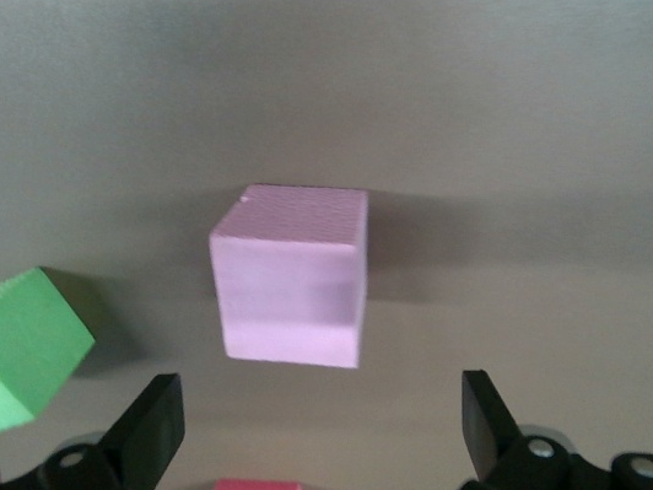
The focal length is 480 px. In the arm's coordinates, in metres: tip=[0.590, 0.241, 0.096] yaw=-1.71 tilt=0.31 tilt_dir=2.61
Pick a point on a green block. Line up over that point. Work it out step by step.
Green block: pixel (23, 340)
Spot straight below the gripper: (339, 313)
Offset right in the image: about -0.175 m
Offset up in the image: about -0.046 m
Image right, in the arm's axes = (cos(yaw), sin(yaw)) = (cos(-1.71), sin(-1.71)) = (-0.139, -0.990)
Image up, in the arm's axes = (-sin(yaw), cos(yaw)) = (0.990, -0.139)
Move = offset right * image right + offset up * image up = -0.175 * (-0.139, -0.990) + (-0.046) * (0.990, -0.139) = (-0.021, 0.180) m
Target = tip + move = (0.590, 0.241) + (-0.021, 0.180) = (0.569, 0.421) m
Distance to move = sqrt((-0.021)^2 + 0.180^2) = 0.181 m
Already lined up (within 0.02 m)? 0.181 >= 0.02, so no
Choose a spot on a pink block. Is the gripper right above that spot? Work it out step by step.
Pink block: pixel (287, 248)
Spot straight below the gripper: (339, 313)
Offset right in the image: about -0.019 m
Offset up in the image: about 0.029 m
Image right, in the arm's axes = (cos(yaw), sin(yaw)) = (cos(-1.71), sin(-1.71)) = (-0.139, -0.990)
Image up, in the arm's axes = (-sin(yaw), cos(yaw)) = (0.990, -0.139)
Move = offset right * image right + offset up * image up = -0.019 * (-0.139, -0.990) + 0.029 * (0.990, -0.139) = (0.031, 0.015) m
Target = tip + move = (0.590, 0.241) + (0.031, 0.015) = (0.621, 0.256) m
Distance to move = sqrt(0.031^2 + 0.015^2) = 0.034 m
Lined up (within 0.02 m)? 0.034 >= 0.02, so no
